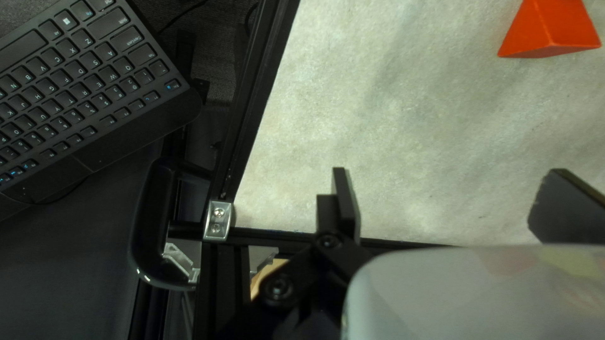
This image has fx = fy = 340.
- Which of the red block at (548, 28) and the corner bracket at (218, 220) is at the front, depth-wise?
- the red block
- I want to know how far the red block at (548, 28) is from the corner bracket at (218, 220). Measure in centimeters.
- 26.6 centimeters
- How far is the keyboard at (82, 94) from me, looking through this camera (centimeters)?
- 36.0 centimeters
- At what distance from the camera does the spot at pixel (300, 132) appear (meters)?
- 0.252 meters
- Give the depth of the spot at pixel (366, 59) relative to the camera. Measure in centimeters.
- 22.3 centimeters
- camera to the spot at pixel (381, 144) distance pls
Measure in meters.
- 0.275 meters
